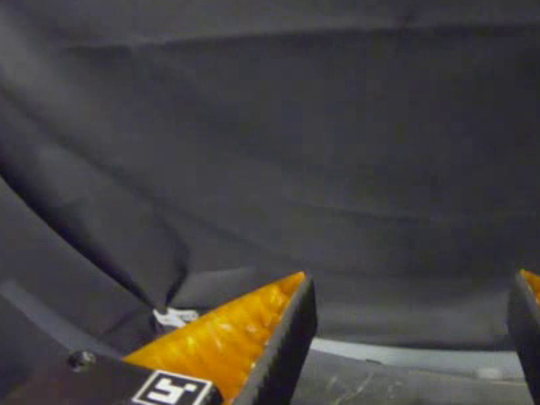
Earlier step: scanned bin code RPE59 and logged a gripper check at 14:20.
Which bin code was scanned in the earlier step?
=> The bin code scanned was RPE59.
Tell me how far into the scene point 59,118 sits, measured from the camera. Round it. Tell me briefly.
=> 68 centimetres, roughly.
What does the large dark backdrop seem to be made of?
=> It seems to be made of fabric, since it hangs with soft folds and creases.
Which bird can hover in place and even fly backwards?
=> The hummingbird
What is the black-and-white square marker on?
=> The marker is on the black part of the gripper at the bottom left.
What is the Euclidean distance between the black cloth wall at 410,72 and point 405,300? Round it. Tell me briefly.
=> Around 60 centimetres, point to point.
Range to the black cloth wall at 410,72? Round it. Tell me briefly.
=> Close to 33 centimetres.
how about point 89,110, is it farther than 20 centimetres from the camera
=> Yep
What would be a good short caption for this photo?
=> Open gripper facing a dark curtain
